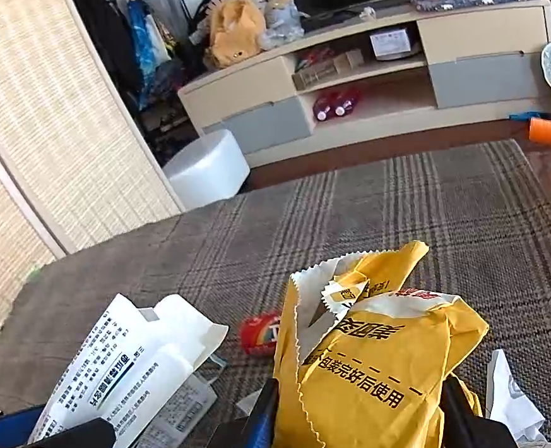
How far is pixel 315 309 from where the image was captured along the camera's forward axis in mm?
135

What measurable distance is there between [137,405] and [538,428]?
0.716ft

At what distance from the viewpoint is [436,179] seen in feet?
1.305

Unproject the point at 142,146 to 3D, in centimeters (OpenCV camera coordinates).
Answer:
(-46.5, -27.6, 128.5)

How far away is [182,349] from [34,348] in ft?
1.586

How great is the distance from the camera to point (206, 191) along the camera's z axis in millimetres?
1433

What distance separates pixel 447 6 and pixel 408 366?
1.391m

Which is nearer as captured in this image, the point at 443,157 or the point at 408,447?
the point at 408,447

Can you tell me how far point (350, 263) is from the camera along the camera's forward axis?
0.150 m

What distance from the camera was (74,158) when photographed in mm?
1040

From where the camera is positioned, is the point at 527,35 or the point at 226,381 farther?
the point at 527,35

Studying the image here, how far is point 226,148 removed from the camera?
148.3 centimetres

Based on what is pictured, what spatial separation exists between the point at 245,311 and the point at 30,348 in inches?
17.05

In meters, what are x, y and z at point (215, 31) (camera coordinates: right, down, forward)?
(-0.285, -0.813, 1.490)

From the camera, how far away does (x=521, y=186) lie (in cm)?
32.7

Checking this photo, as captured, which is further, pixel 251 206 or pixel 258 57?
pixel 258 57

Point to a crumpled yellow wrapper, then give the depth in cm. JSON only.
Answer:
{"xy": [377, 402], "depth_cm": 9.1}

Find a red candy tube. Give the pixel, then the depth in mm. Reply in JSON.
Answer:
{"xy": [258, 332], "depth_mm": 286}

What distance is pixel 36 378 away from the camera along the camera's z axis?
1.461ft
